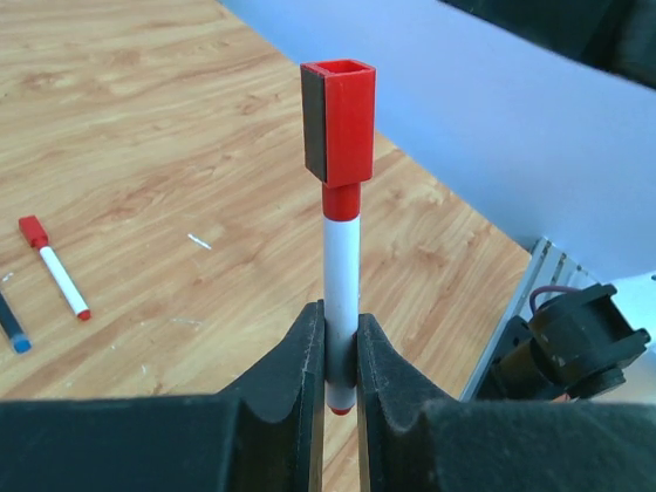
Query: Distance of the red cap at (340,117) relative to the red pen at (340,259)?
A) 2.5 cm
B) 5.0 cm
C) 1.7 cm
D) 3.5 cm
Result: D)
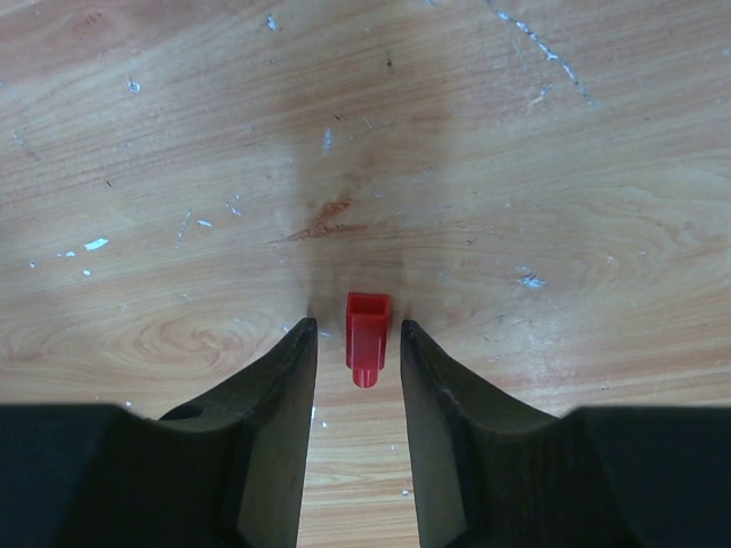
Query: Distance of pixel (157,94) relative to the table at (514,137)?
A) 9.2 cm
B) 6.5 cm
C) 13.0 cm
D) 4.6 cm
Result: A)
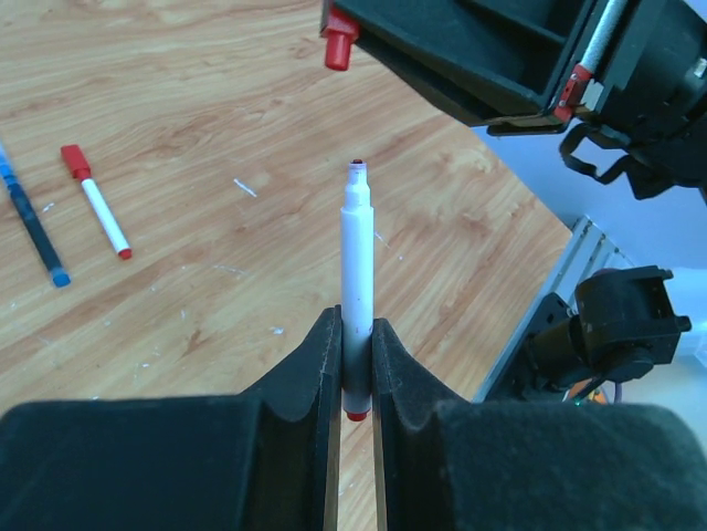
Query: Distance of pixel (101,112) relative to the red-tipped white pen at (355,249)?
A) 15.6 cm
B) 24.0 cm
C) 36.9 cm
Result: C)
